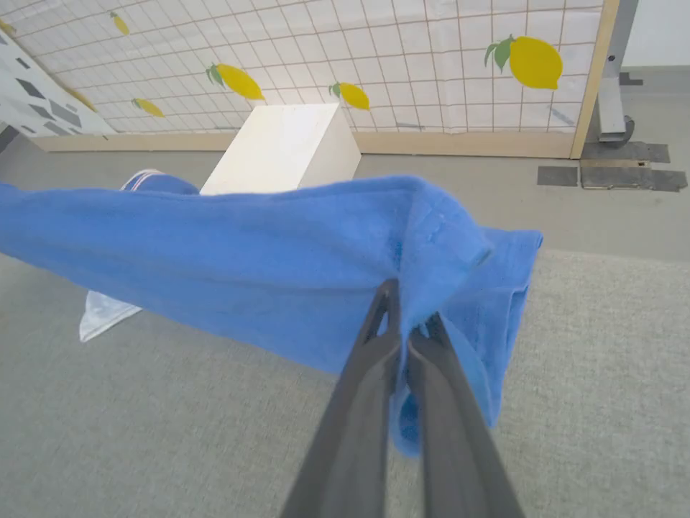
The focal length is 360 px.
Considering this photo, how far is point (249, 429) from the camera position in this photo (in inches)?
8.39

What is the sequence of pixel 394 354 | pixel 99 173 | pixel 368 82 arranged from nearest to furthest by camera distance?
pixel 394 354, pixel 368 82, pixel 99 173

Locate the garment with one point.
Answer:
[216,266]

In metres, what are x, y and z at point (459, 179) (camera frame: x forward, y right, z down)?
(0.730, 0.245, -0.169)

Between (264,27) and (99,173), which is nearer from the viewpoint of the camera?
(264,27)

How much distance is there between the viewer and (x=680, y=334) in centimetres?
16.6

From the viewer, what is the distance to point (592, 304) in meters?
0.192

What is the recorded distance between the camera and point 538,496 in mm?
149

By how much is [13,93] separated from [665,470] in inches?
66.14

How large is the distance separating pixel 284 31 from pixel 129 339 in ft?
1.983

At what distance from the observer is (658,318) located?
0.573 ft

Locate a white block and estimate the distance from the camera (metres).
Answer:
(274, 148), 0.745 metres

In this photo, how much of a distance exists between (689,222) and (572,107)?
0.276 metres

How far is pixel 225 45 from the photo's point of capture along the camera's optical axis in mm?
729

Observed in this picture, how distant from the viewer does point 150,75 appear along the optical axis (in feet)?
2.893

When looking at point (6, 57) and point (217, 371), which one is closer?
point (217, 371)

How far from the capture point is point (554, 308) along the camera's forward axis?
0.646 feet

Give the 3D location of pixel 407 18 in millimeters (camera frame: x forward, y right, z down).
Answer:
(552, 101, -387)

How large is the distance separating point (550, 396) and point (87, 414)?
296mm
